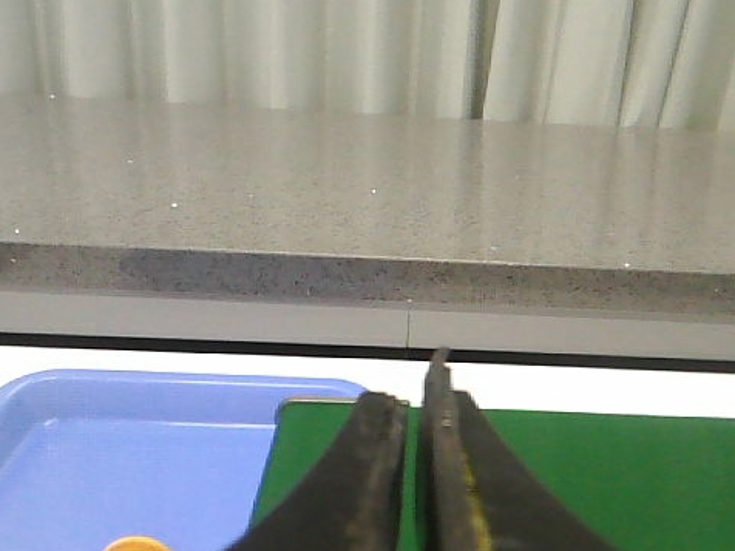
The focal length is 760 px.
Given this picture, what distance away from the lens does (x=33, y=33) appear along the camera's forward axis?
120.6 cm

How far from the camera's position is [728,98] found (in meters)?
1.150

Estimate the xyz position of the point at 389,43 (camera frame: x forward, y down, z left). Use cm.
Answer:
(111.9, -34.3, -3.3)

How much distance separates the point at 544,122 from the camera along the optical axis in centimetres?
114.0

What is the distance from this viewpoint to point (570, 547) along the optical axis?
6.9 cm

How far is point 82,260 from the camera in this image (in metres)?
0.639

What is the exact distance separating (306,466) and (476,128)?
2.674ft

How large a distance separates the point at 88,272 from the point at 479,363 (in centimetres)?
33.5

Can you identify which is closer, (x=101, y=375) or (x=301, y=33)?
(x=101, y=375)

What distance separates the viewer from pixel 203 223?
0.694 metres

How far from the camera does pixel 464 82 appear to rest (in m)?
1.114

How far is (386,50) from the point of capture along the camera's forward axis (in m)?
1.123

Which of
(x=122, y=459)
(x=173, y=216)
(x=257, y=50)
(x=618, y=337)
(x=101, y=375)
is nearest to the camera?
(x=122, y=459)

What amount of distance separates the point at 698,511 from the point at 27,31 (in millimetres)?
1183

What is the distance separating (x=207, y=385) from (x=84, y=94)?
864mm

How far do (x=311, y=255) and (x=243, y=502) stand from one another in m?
0.214

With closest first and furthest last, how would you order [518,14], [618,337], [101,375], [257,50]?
1. [101,375]
2. [618,337]
3. [518,14]
4. [257,50]

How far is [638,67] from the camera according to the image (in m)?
1.098

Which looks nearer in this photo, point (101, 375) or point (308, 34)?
point (101, 375)

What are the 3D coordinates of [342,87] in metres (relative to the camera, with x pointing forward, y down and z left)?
(1.185, -0.295, 0.039)

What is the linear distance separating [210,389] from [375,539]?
50.1 cm

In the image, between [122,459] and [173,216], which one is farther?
[173,216]

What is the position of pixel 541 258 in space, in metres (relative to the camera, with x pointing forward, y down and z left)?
(0.623, -0.014, -0.145)
